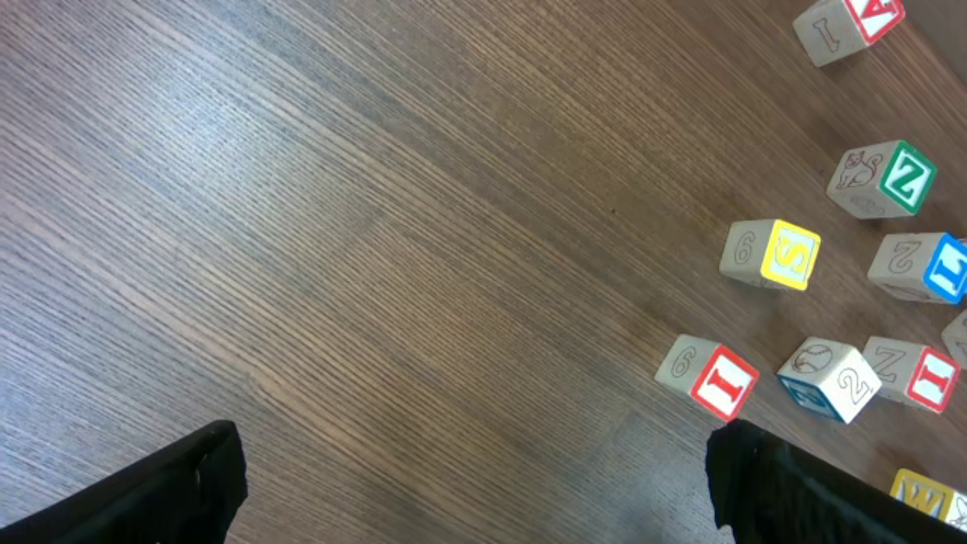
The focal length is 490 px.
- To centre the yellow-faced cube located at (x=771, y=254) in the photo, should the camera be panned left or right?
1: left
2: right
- 2
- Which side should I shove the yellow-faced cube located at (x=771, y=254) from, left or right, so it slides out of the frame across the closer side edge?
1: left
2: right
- 1
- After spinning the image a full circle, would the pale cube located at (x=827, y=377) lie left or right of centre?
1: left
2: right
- 2
